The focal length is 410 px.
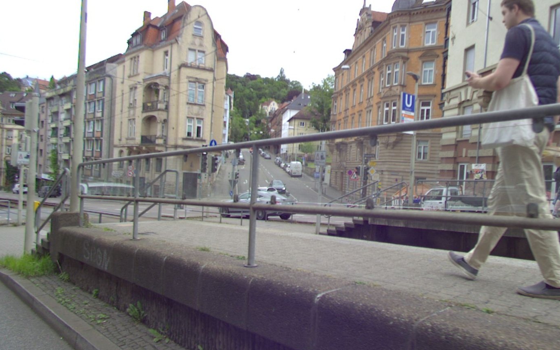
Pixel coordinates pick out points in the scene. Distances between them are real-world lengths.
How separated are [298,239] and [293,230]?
2.43 meters

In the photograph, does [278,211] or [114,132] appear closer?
[278,211]

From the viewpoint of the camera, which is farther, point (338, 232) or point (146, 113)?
point (146, 113)

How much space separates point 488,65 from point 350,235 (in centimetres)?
1056

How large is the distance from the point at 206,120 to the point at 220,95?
711 centimetres

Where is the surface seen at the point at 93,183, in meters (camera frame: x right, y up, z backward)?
(-27.04, -1.18, -60.72)

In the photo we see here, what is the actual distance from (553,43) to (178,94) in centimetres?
4364

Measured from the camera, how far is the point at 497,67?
7.43ft

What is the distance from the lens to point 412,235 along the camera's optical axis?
1124cm

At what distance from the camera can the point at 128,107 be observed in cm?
5002

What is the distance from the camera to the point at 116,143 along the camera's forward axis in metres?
55.1

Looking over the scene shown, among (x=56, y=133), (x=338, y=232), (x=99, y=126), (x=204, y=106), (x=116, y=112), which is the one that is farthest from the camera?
(x=56, y=133)

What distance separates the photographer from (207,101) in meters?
43.6

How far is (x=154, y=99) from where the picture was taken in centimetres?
4693

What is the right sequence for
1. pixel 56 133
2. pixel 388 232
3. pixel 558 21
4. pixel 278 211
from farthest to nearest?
pixel 56 133
pixel 278 211
pixel 388 232
pixel 558 21

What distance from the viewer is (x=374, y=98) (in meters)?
42.1

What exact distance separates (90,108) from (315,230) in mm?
57065

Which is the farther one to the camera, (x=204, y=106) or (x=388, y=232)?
(x=204, y=106)

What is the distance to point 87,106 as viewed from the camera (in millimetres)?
63296

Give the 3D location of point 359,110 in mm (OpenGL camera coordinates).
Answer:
(9386, 7279, -47079)

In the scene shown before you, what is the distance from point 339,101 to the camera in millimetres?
57208

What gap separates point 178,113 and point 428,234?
35875mm

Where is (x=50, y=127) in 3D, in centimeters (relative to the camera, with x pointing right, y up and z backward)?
(-4256, 849, -7818)
